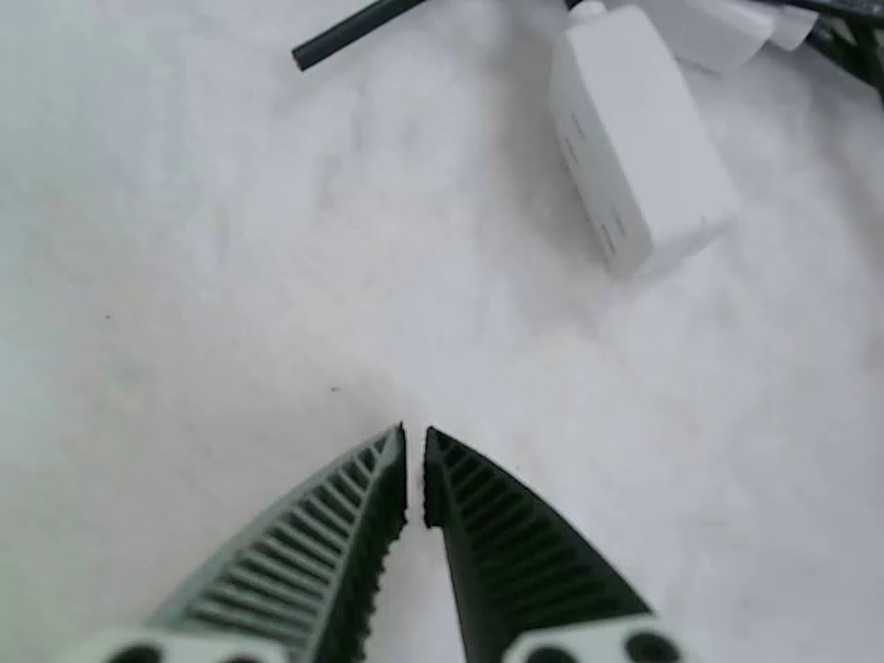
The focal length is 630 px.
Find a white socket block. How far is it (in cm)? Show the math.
Pixel: (644, 140)
Edge pixels: (567, 161), (693, 103)
Apparent size = √((693 - 567)² + (161 - 103)²) = 139 px
Physical size ≈ 3.2 cm
Depth = focal length × physical size / apparent size = 630 × 3.2 / 139 = 14.5 cm
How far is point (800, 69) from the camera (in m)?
0.16
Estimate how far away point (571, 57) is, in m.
0.14
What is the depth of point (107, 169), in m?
0.16
